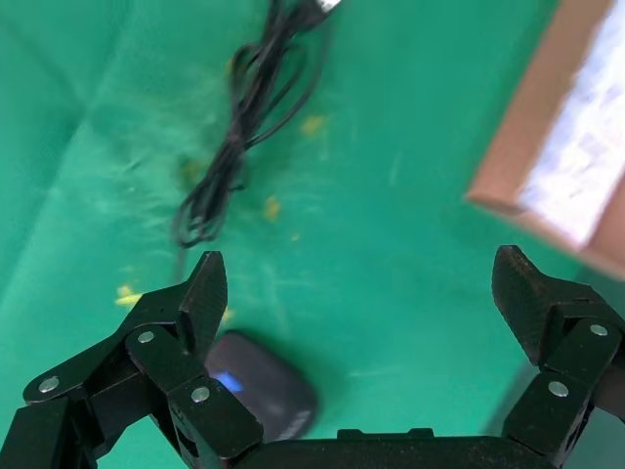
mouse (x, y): column 263, row 387
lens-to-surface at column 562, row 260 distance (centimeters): 40.6
